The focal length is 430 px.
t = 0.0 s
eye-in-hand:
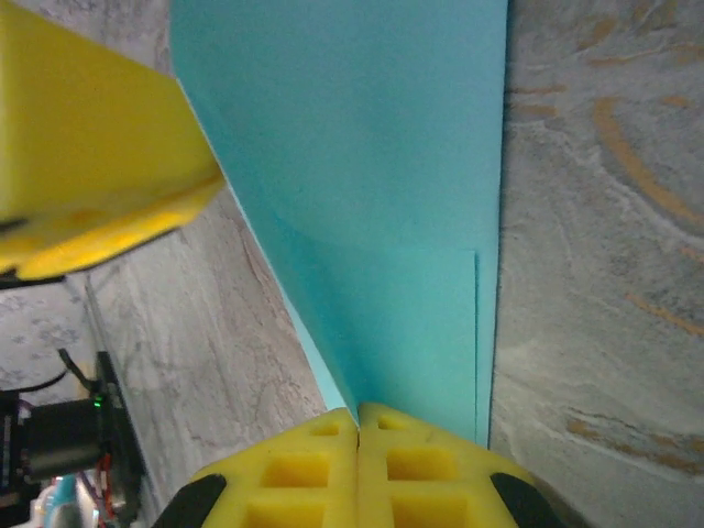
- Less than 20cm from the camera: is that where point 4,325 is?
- no
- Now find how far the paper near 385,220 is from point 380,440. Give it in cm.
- 4.5cm
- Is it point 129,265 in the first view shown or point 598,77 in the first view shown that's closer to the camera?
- point 598,77 in the first view shown
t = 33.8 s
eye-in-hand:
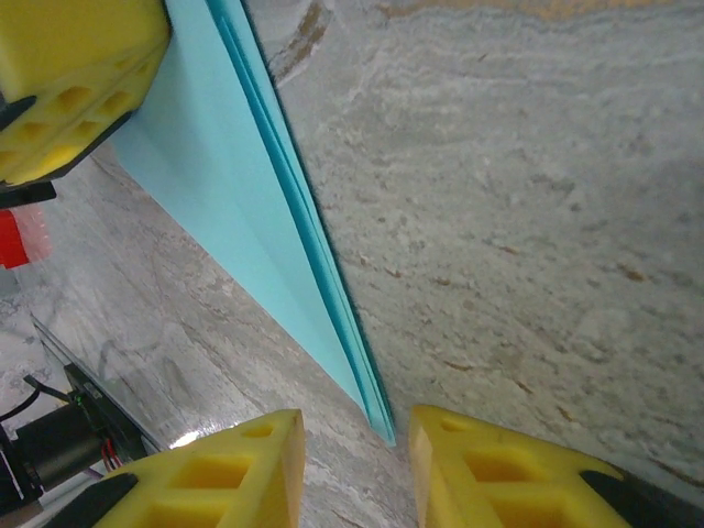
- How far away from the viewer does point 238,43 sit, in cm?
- 9.0cm
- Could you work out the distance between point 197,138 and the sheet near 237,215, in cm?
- 2.3cm
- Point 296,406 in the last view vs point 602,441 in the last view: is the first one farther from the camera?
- yes
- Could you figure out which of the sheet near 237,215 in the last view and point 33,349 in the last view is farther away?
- point 33,349 in the last view
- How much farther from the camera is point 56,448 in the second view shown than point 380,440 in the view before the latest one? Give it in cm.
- 29.4cm
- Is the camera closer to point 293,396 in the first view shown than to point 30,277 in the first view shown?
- no
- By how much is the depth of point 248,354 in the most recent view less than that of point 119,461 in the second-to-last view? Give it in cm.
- 20.7cm
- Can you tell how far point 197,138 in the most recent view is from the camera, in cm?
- 11.5cm
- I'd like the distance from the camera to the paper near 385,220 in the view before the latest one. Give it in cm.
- 9.4cm
